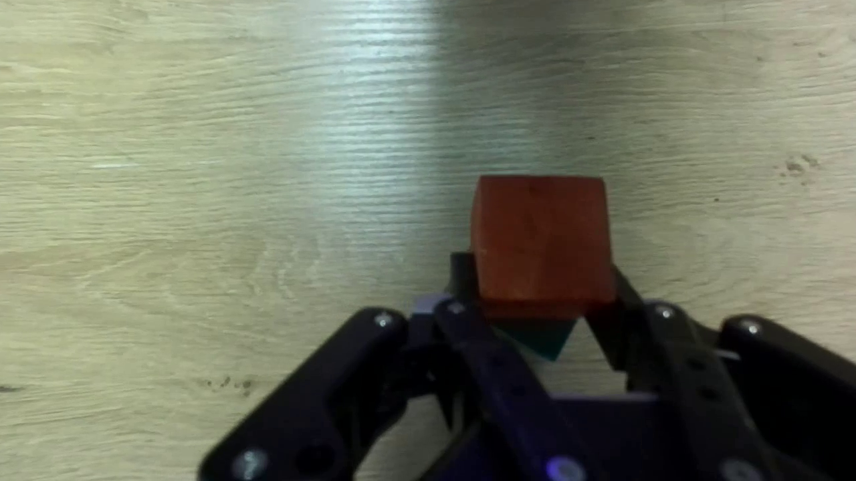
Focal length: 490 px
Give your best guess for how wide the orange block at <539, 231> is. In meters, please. 0.04 m
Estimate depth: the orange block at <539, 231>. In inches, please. 6 in
